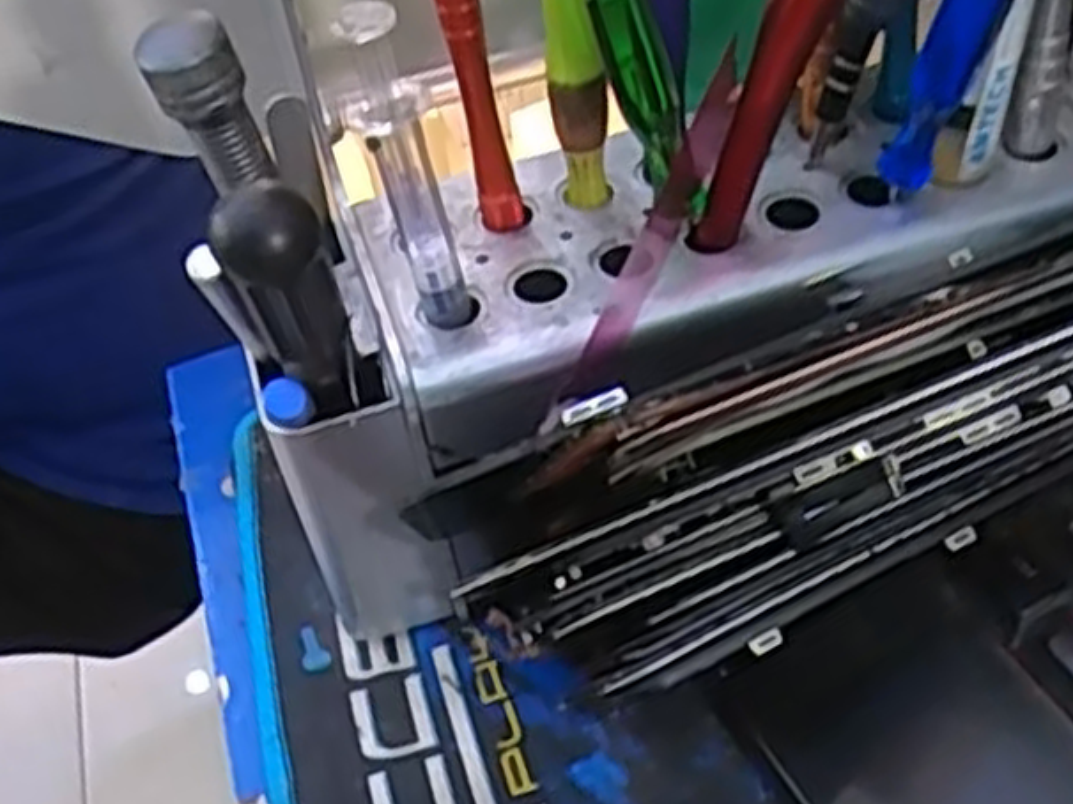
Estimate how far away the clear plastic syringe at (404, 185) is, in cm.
25.5
